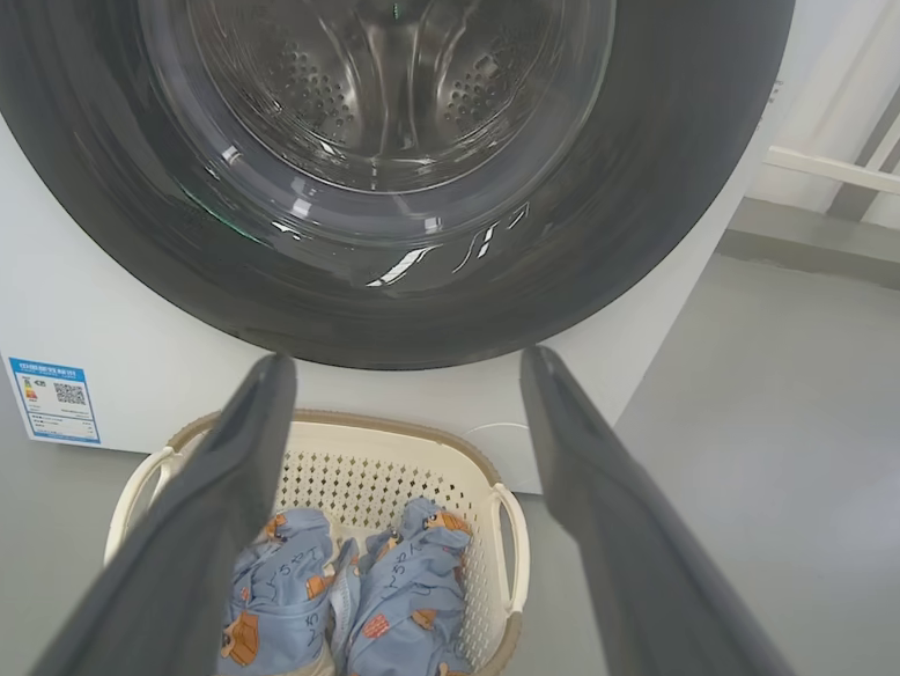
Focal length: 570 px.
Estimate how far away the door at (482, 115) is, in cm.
36.1
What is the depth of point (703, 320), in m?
1.105
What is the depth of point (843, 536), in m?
0.727
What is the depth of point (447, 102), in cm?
42.8
